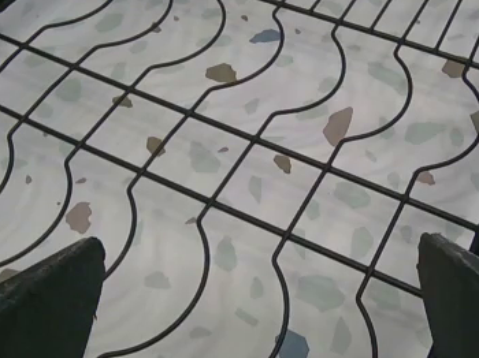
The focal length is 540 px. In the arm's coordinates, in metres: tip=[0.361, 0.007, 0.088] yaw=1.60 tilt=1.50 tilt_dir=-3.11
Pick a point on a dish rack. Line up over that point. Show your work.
Dish rack: at (285, 73)
Where the gripper would land: (279, 342)
Offset right in the picture: about 0.003 m
Offset up in the picture: about 0.149 m
Picture right, in the arm's axes = (cos(yaw), sin(yaw)) = (cos(1.60), sin(1.60)) = (-0.029, 1.000)
Picture up, in the arm's axes = (-sin(yaw), cos(yaw)) = (-1.000, -0.029)
Move = offset right * picture right + offset up * picture up = 0.003 * (-0.029, 1.000) + 0.149 * (-1.000, -0.029) = (-0.149, -0.001) m
New position = tip + move = (0.361, 0.007) + (-0.149, -0.001) = (0.212, 0.006) m
Length of the move = sqrt((-0.149)^2 + (-0.001)^2) = 0.149 m
Already lined up (within 0.02 m)? 0.149 >= 0.02, so no
